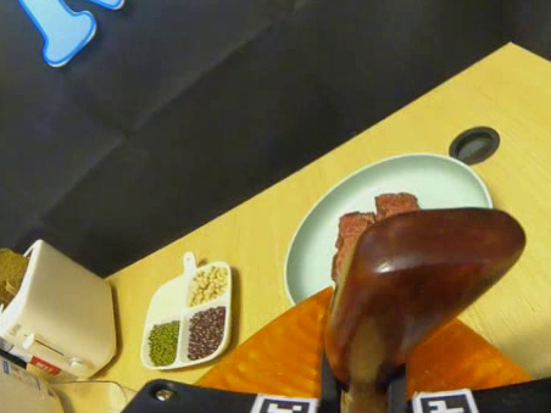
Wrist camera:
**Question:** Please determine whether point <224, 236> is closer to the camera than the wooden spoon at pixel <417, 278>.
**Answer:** no

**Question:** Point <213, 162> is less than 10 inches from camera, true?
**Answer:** no

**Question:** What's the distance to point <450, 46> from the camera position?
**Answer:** 48.2 centimetres

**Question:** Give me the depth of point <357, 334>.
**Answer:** 8.1 centimetres

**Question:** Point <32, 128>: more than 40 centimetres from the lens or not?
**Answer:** yes

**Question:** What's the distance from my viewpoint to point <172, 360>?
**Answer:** 40.8 centimetres

